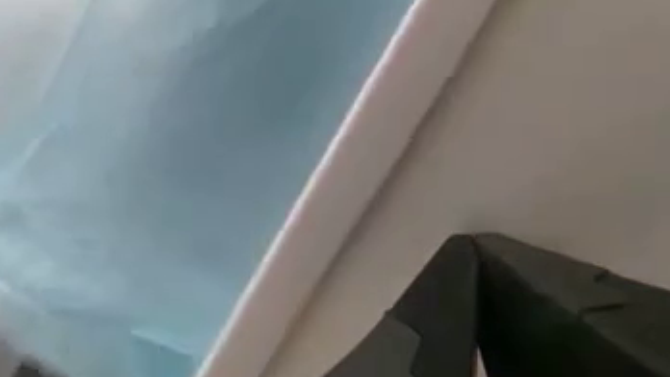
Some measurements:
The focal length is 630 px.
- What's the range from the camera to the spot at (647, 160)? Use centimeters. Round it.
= 11
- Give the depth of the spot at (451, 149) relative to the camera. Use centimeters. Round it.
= 11
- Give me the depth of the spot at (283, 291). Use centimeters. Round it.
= 12
